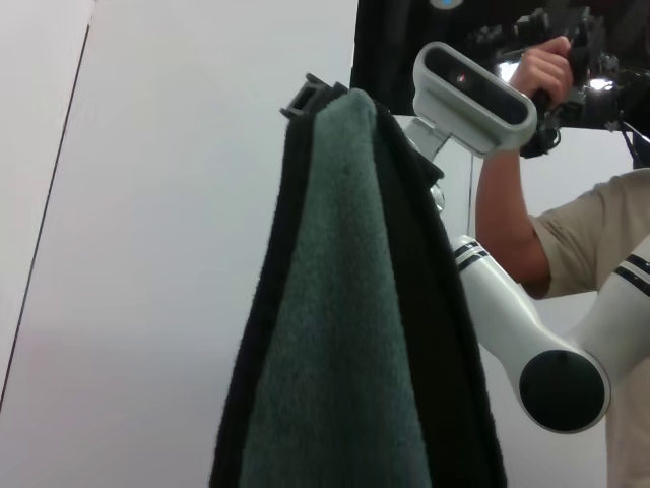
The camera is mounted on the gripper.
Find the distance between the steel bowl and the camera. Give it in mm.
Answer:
Can't see any steel bowl.
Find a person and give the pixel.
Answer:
(569, 264)
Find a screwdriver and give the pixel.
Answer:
No screwdriver visible.
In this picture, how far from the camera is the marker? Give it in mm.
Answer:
Not in this picture.
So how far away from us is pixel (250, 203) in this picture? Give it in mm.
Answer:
902
